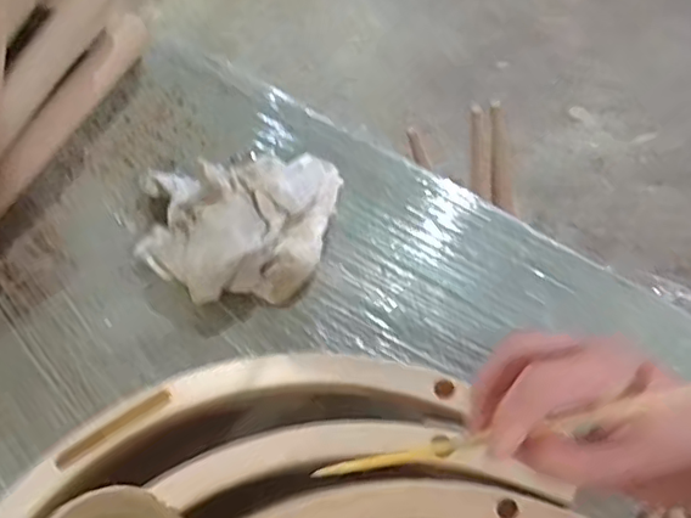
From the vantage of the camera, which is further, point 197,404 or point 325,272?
point 325,272

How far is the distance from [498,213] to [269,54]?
1.44m

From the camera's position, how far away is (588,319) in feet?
2.03

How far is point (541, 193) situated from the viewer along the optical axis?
1.72 meters

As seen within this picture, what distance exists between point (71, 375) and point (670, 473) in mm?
479

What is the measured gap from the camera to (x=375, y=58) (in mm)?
1825

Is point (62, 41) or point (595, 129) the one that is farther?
point (595, 129)

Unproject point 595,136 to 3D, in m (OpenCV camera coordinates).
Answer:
(0.659, -0.323, 1.826)

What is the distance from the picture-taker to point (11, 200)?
0.65 meters

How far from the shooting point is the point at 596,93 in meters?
1.97

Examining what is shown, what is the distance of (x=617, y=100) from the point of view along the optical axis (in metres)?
1.99

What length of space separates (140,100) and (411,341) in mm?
413

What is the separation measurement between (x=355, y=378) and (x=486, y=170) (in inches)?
22.92

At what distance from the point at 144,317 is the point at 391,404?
0.822 ft

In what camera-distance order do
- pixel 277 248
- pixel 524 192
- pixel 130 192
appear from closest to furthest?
1. pixel 277 248
2. pixel 130 192
3. pixel 524 192

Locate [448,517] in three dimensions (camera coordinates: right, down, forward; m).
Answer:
(0.070, 0.177, 0.471)

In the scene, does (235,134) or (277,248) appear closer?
(277,248)

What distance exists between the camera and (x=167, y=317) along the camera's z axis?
617 millimetres

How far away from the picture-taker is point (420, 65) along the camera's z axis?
197.6cm

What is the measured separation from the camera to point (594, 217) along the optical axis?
1717mm

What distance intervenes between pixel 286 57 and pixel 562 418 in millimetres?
1785

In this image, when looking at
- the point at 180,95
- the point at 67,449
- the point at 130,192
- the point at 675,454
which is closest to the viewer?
the point at 675,454

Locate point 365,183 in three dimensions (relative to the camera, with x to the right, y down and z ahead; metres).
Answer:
(0.020, -0.078, 0.702)
